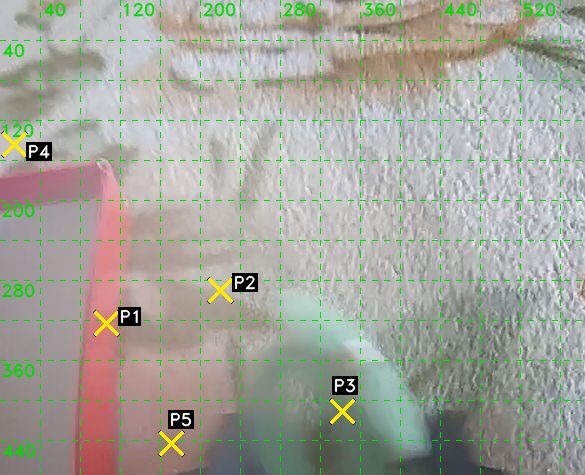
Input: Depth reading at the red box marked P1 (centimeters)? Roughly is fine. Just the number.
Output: 12
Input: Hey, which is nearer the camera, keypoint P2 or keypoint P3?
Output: keypoint P3
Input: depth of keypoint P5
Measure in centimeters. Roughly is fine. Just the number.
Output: 12
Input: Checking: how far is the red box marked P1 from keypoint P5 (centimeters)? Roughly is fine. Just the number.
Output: 3
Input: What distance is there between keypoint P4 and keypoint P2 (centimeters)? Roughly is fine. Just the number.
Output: 11
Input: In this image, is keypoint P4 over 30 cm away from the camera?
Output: no
